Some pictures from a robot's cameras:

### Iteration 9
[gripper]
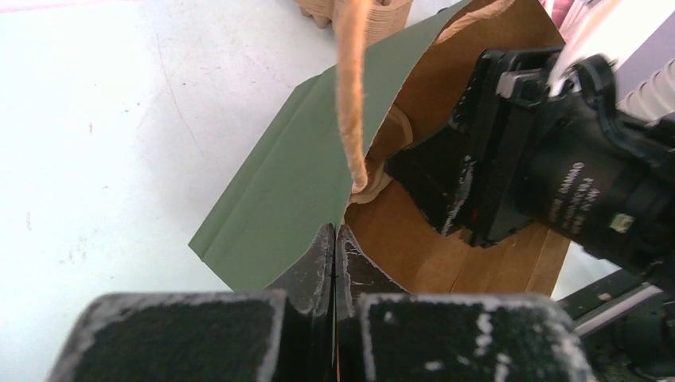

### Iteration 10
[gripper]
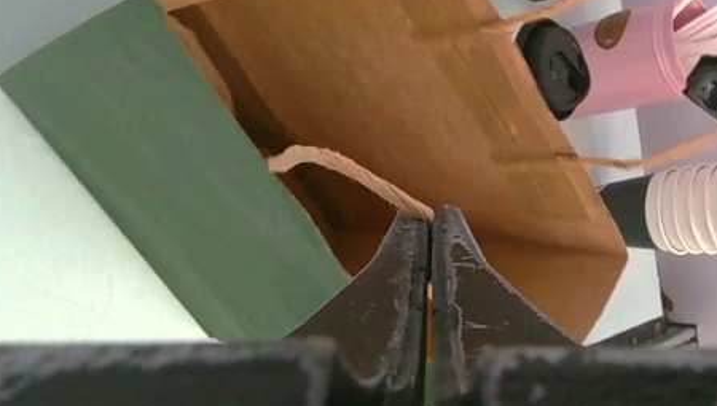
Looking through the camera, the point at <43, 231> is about 42.9 centimeters away.
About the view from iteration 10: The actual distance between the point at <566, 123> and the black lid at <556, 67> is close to 21.2 centimeters.
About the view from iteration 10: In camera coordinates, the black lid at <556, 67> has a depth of 55.1 centimeters.
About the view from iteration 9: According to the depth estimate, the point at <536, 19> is 19.5 centimeters from the camera.
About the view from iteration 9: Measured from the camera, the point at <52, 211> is 39.9 centimeters away.
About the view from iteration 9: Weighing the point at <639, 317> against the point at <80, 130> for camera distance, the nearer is the point at <639, 317>.
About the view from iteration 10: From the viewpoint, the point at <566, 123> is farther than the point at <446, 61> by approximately 44.7 centimeters.
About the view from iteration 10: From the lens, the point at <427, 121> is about 34.7 centimeters away.
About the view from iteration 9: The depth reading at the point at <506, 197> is 15.6 centimeters.
